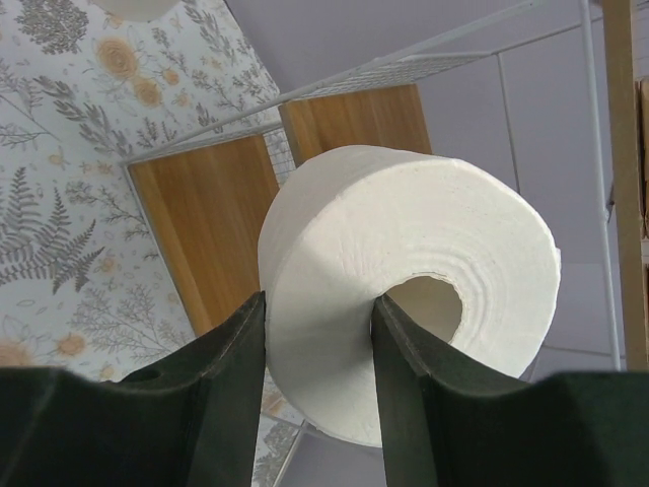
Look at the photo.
Which is more close to camera, the surface at [159, 338] or the surface at [424, 82]? Reply in plain English.
Answer:
Going with the surface at [159, 338].
So which is further, the surface at [395, 82] or the surface at [247, 450]? Reply in plain English.
Answer:
That would be the surface at [395, 82].
Let me know the depth of the surface at [518, 286]. (in inches) Roughly is fine. Reply in plain English.
Answer:
About 5 inches.
Can you tell how far the surface at [463, 241] is from the camera? (in inches) Roughly is fine. Reply in plain English.
Answer:
The surface at [463, 241] sits about 5 inches away.
